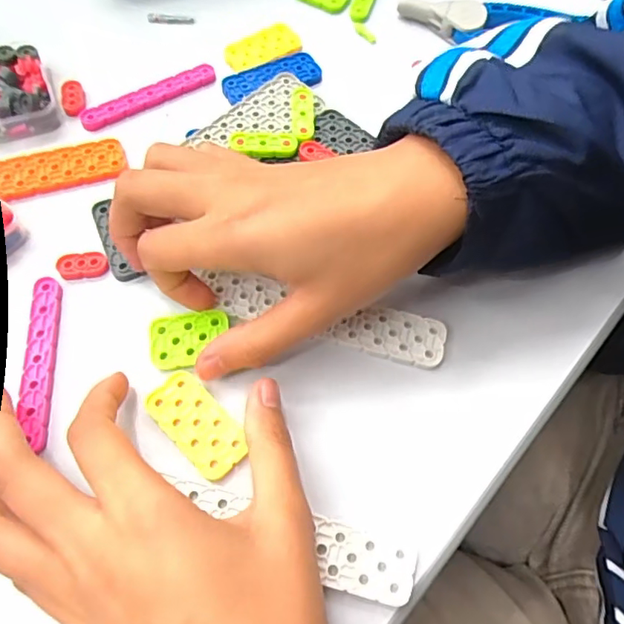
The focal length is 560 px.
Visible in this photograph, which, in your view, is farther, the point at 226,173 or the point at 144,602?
the point at 226,173

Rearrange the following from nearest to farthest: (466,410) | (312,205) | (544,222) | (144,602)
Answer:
1. (144,602)
2. (312,205)
3. (544,222)
4. (466,410)

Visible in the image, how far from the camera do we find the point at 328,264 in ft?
0.728

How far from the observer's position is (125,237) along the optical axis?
25.7 cm

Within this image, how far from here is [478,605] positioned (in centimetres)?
34.9

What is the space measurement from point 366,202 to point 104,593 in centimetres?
16.4

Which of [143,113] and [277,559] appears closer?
[277,559]

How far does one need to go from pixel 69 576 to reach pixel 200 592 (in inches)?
1.86

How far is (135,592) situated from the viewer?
175 mm

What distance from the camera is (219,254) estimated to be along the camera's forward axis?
21.9 centimetres

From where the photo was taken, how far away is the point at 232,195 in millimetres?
223

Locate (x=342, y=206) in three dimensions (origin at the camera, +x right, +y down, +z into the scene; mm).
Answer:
(12, -41, 218)

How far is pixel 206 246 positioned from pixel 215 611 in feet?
0.421

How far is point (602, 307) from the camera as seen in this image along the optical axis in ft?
0.942

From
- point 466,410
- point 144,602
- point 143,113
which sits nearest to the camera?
point 144,602

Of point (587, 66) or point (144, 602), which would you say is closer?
point (144, 602)

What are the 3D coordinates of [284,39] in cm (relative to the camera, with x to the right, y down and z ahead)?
(-1.8, -17.9, 36.7)

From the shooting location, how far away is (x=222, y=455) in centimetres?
24.1

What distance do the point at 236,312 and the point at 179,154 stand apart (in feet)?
0.256

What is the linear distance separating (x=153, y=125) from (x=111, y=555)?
24.4 centimetres

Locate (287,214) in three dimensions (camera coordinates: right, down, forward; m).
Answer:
(-0.009, -0.038, 0.216)

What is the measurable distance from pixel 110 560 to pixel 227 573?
1.48 inches

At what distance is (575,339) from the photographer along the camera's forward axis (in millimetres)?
278
